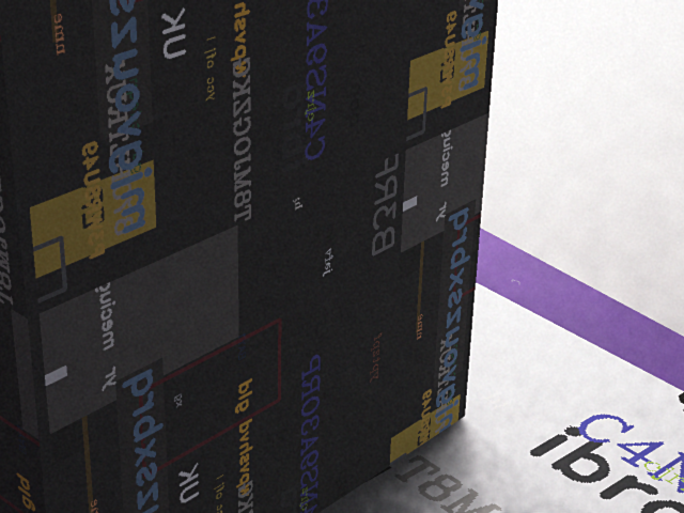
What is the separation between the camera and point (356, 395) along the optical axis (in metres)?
0.472

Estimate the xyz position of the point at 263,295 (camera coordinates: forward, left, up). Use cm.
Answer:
(41.7, 2.3, -1.1)

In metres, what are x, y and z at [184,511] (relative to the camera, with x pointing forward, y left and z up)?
(0.424, 0.047, -0.076)

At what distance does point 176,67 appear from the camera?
0.359 metres

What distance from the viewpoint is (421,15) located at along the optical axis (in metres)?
0.426

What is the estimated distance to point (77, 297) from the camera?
36.1 centimetres

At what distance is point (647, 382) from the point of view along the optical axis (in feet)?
1.822

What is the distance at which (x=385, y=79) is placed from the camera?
0.424 meters

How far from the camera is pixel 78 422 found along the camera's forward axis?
37.7 centimetres

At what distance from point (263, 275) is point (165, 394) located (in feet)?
0.147

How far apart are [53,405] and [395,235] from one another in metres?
0.135

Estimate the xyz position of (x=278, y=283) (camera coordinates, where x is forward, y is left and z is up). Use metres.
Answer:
(0.420, 0.019, -0.008)

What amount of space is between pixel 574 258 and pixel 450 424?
20.91 inches

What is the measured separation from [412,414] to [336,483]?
0.040m

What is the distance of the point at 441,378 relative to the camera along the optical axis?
0.509 meters

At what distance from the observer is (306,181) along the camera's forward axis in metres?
0.413

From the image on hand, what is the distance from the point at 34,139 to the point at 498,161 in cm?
76.2
